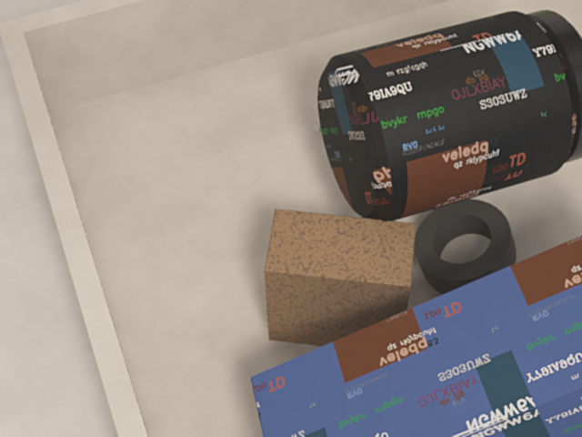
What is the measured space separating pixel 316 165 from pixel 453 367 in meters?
0.22

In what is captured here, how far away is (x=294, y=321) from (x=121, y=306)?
102 millimetres

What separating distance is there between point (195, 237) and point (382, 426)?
20.5cm

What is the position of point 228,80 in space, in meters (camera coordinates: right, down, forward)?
(-0.040, -0.088, 0.681)

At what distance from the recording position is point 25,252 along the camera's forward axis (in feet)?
2.02

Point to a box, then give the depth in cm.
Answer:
[335, 275], 51.3 cm

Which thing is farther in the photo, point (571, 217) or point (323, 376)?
point (571, 217)

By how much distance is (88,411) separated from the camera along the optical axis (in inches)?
22.00

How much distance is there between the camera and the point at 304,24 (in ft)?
2.25

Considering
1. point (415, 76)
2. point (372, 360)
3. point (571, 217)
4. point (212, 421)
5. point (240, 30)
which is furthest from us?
point (240, 30)

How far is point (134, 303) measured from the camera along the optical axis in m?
0.59

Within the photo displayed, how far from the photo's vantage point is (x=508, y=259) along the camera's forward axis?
0.57 metres

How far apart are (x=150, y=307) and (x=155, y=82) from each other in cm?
16.4

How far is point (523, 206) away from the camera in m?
0.62

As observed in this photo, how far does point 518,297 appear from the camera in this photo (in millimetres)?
460

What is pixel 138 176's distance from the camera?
2.099 ft

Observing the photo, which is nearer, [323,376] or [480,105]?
[323,376]

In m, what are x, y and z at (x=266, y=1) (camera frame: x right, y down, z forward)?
(-0.015, -0.134, 0.658)
